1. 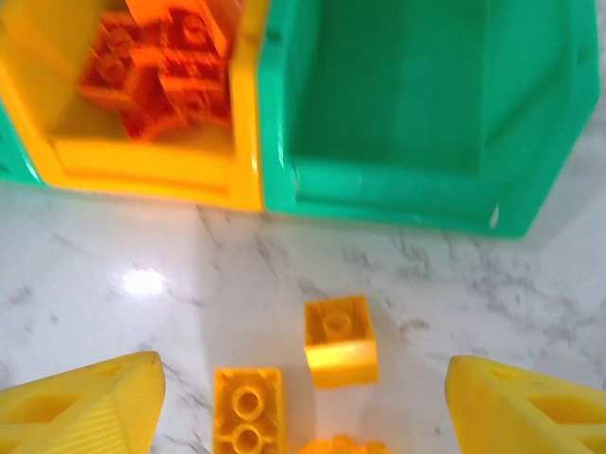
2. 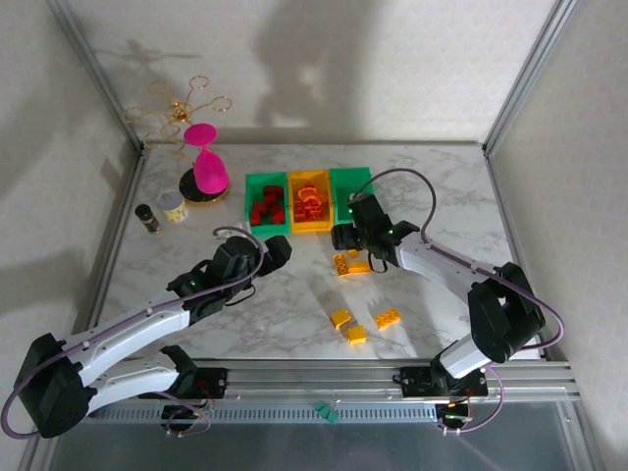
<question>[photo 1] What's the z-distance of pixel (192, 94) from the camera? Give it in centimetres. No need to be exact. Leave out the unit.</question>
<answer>19</answer>
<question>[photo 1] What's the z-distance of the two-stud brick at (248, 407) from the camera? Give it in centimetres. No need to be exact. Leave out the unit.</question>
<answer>17</answer>
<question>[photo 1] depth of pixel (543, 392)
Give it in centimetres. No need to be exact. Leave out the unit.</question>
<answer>7</answer>
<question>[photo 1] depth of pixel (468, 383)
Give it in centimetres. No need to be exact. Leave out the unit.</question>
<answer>8</answer>
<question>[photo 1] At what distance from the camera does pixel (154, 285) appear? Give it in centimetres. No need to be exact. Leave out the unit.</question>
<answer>21</answer>
